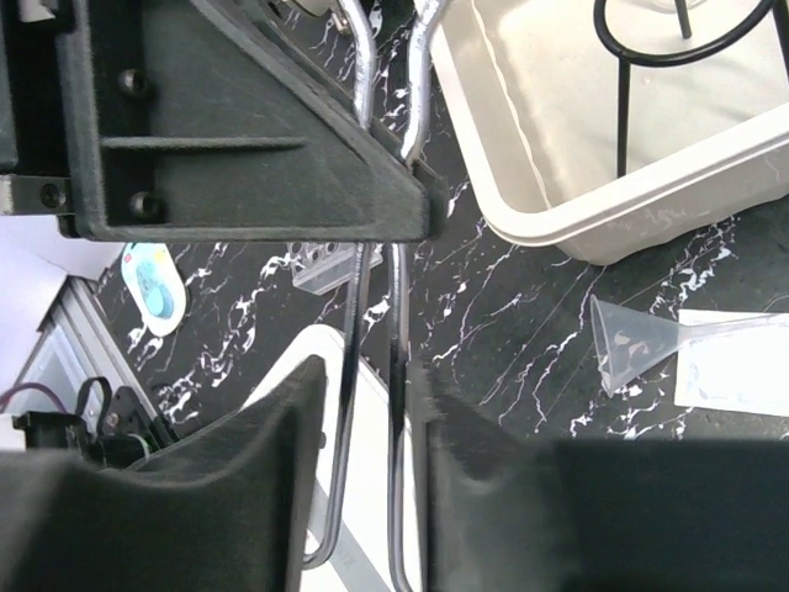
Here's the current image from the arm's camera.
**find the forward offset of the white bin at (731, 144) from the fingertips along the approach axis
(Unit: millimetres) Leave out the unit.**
99

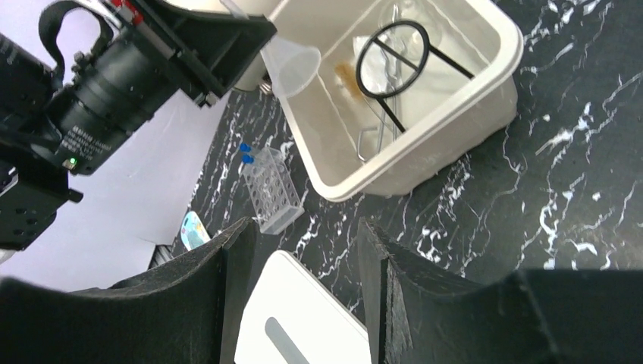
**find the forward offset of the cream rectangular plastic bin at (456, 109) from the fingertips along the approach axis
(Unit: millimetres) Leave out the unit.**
122

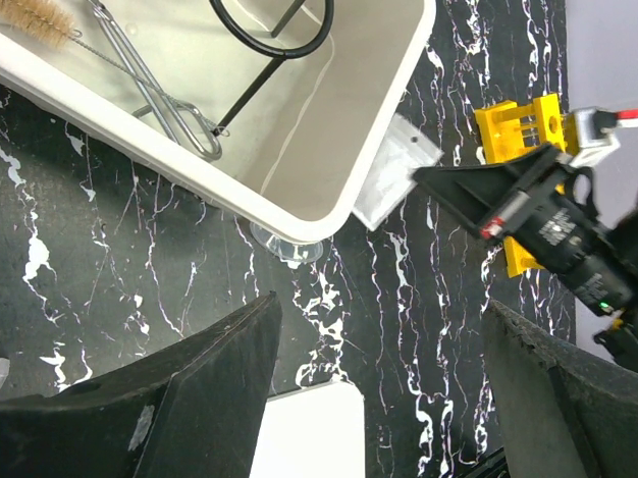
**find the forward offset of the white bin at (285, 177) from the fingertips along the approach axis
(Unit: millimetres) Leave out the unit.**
166

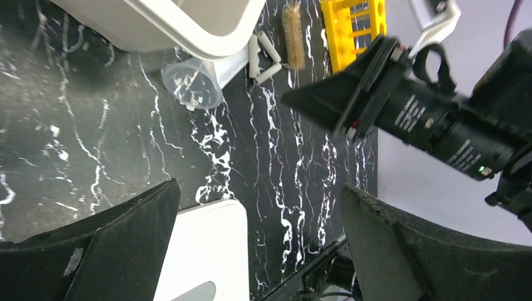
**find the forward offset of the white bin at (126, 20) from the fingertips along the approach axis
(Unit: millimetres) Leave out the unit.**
102

